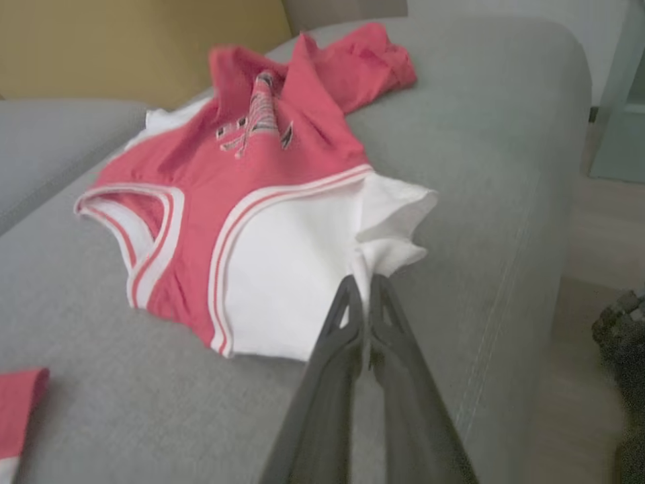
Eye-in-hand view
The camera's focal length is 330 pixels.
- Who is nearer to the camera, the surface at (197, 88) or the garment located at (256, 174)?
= garment located at (256, 174)
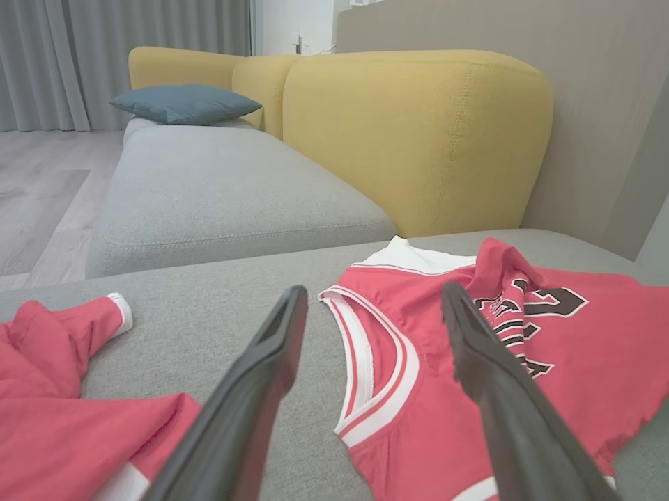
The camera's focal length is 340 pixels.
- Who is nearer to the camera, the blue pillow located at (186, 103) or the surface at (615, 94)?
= surface at (615, 94)
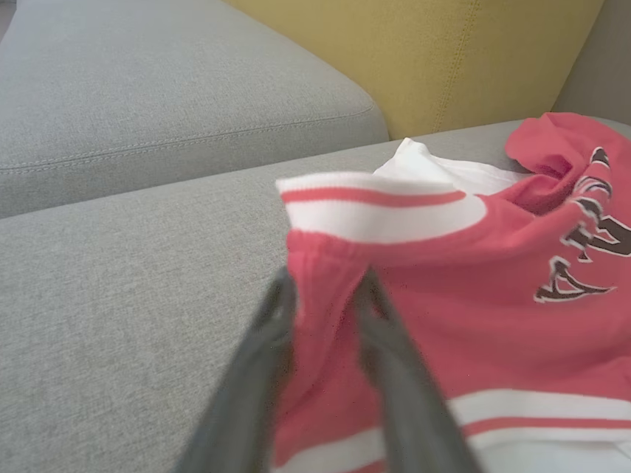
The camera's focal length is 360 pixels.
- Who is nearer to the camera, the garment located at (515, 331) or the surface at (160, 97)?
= garment located at (515, 331)
